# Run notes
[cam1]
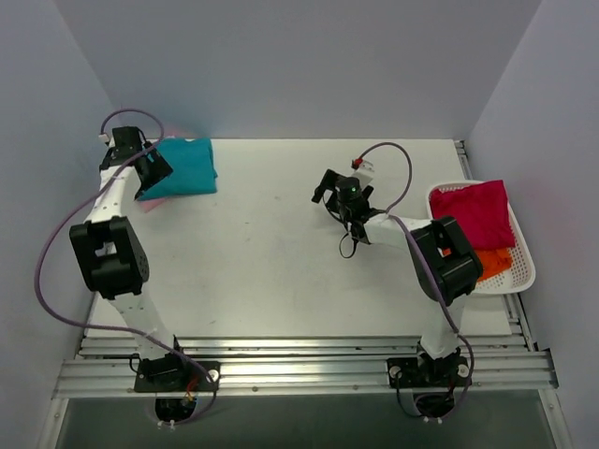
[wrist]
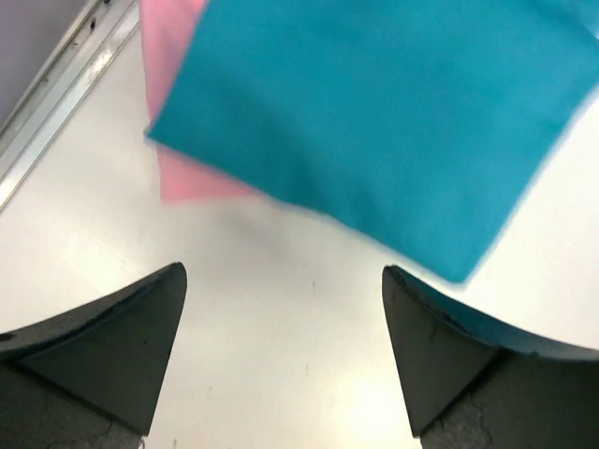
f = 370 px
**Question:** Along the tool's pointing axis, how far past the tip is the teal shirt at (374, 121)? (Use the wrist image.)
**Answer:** Approx. 0.123 meters.

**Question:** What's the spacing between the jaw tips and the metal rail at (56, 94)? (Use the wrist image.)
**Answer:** Approx. 0.194 meters.

